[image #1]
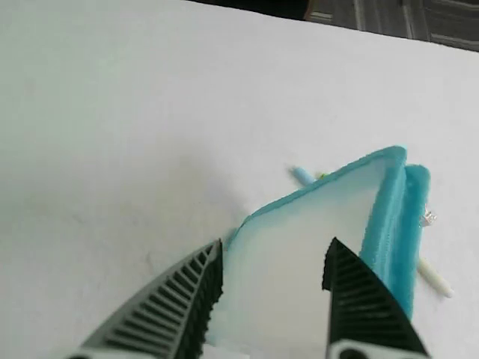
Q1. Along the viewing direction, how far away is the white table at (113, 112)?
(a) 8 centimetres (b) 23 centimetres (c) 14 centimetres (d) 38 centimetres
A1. d

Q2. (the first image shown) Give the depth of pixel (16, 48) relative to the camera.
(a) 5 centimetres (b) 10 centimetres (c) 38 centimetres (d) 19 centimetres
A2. c

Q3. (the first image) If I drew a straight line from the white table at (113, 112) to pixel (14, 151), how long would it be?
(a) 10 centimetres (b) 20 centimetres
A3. a

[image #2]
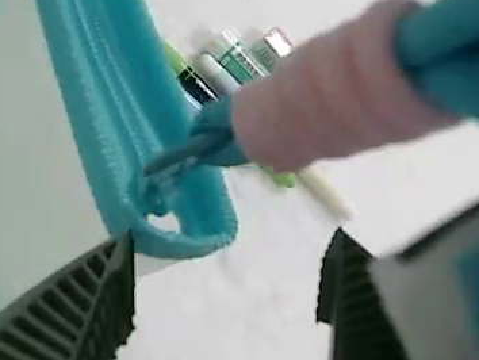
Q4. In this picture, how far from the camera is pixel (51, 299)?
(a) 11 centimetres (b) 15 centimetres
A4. a

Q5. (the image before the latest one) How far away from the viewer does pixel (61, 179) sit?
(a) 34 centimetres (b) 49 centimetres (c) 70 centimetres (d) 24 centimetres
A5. a

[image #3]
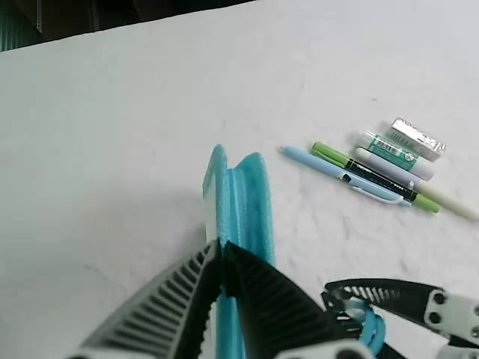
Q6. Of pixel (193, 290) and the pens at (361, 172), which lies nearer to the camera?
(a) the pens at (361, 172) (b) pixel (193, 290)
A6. b

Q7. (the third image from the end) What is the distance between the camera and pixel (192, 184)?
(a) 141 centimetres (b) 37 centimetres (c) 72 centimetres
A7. b

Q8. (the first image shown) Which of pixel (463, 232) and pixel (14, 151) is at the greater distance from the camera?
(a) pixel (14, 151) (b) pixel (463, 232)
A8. b

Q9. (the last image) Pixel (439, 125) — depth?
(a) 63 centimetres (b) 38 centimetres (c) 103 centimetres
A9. b

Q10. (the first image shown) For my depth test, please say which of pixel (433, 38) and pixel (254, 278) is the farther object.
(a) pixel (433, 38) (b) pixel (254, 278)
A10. a

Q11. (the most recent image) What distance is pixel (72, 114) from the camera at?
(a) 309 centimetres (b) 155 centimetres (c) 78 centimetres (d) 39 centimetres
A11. d

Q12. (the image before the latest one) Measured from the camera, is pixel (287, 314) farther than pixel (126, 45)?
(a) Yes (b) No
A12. a

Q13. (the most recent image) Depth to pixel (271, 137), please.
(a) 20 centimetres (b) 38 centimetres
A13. b

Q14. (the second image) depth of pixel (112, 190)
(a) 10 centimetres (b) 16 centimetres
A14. b

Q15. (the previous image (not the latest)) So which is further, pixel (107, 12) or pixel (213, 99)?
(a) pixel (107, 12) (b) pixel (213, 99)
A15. b

